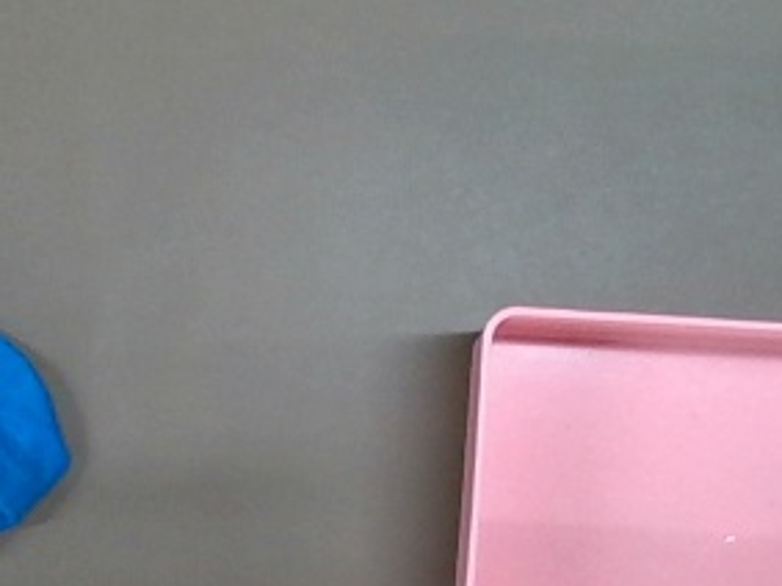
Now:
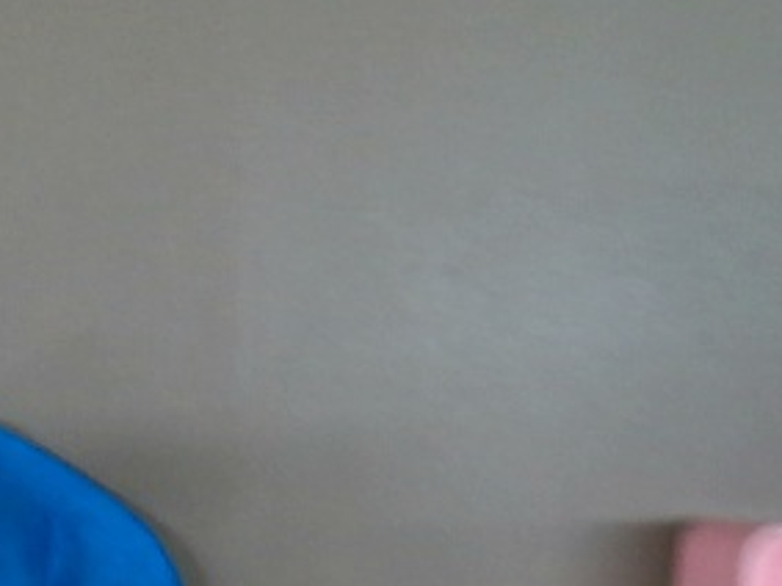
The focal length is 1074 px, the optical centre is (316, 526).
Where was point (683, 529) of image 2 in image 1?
[472, 339]
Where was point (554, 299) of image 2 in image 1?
[352, 145]
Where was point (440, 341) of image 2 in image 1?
[258, 184]
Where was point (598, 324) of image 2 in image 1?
[390, 165]
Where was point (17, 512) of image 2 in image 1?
out of view
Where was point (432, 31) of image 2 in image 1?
out of view
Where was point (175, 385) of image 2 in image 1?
[38, 230]
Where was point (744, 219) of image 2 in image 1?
[510, 70]
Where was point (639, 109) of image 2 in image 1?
out of view
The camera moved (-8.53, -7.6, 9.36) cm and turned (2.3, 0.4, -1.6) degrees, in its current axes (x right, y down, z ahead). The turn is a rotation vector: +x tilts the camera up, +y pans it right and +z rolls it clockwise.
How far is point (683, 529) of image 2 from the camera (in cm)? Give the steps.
Match in image 1: (472, 339)
Lens distortion: small
With the camera's turn undone = (472, 339) rotated by (-2.3, -0.4, 1.6) degrees = (468, 388)
Parallax in x = 468 - 683 = -215 px
Pixels from centre = 468 - 316 = 152 px
Depth = (focal length * move right - pixels from centre * move ahead) / parallax = (1074 * (-8.53) - 152 * 9.36) / (-215) = (-9161.22 - 1422.72) / (-215) = -10583.94 / (-215) = 49.2 cm
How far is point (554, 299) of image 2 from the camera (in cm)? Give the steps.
Match in image 1: (352, 145)
Lens distortion: small
With the camera's turn undone = (352, 145) rotated by (-2.3, -0.4, 1.6) degrees = (354, 194)
Parallax in x = 354 - 554 = -200 px
Pixels from centre = 354 - 316 = 38 px
Depth = (focal length * move right - pixels from centre * move ahead) / parallax = (1074 * (-8.53) - 38 * 9.36) / (-200) = (-9161.22 - 355.68) / (-200) = -9516.9 / (-200) = 47.6 cm
